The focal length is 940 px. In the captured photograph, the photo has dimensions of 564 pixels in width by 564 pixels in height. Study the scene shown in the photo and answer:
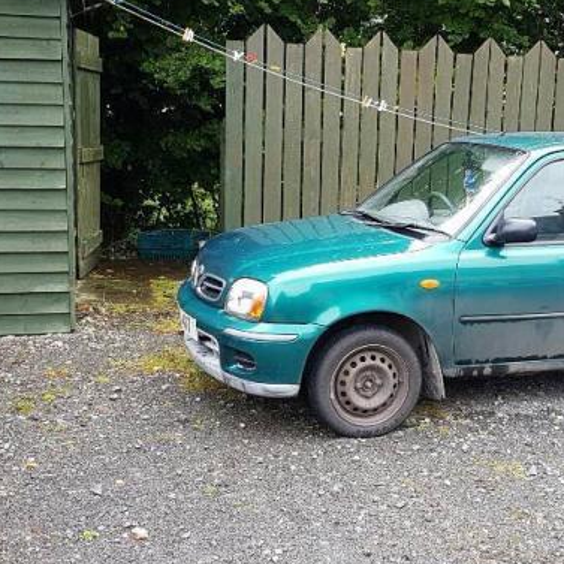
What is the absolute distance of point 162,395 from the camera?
235 inches

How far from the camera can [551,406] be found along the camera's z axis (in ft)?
19.0

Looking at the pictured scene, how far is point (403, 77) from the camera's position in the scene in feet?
29.1

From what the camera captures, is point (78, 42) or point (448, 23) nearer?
point (78, 42)

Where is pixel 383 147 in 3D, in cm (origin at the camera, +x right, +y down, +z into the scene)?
(98, -129, 897)

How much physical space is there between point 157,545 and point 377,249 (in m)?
2.03

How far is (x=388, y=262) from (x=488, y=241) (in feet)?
2.03

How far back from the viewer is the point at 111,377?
20.8 feet

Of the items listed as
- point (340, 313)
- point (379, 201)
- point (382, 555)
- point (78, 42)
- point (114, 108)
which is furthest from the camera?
point (114, 108)

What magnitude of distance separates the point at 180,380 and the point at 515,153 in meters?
2.60

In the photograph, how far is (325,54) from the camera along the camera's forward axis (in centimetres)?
871

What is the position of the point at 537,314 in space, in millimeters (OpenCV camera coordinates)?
(1492, 192, 5364)

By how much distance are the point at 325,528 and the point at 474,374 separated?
159 cm

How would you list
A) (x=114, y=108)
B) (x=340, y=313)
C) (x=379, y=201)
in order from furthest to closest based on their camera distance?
(x=114, y=108) > (x=379, y=201) > (x=340, y=313)

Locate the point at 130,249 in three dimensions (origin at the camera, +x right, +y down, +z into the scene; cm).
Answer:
(-168, -37, 1076)

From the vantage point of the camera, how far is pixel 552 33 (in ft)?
42.1

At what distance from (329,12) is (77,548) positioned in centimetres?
816

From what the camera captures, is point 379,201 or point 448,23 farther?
point 448,23

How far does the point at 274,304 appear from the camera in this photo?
498 centimetres

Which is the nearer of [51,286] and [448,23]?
[51,286]

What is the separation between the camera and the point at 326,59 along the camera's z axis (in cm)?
872

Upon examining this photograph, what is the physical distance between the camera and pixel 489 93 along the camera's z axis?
9000 mm

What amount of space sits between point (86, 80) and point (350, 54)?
2.48m
